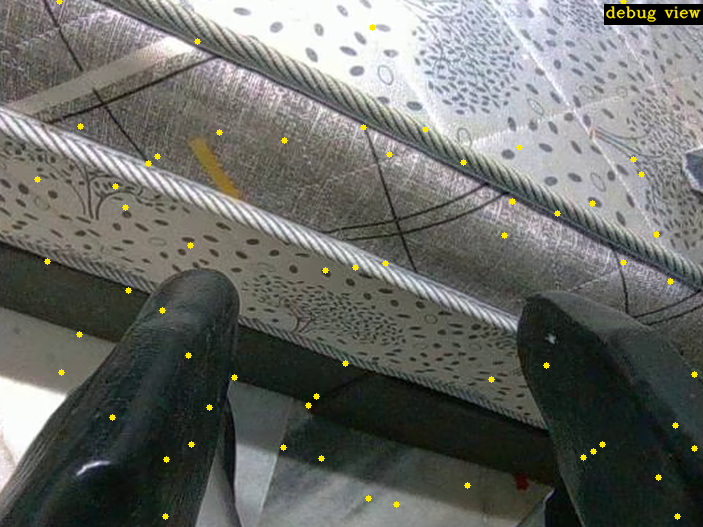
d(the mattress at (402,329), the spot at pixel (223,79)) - 0.18 m
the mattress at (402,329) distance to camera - 0.33 m
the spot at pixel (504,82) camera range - 0.29 m
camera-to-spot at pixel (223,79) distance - 0.22 m
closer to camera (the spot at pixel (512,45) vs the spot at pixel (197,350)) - the spot at pixel (197,350)
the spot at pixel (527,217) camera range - 0.26 m
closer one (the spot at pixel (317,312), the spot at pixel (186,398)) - the spot at pixel (186,398)
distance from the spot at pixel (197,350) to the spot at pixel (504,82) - 0.26 m
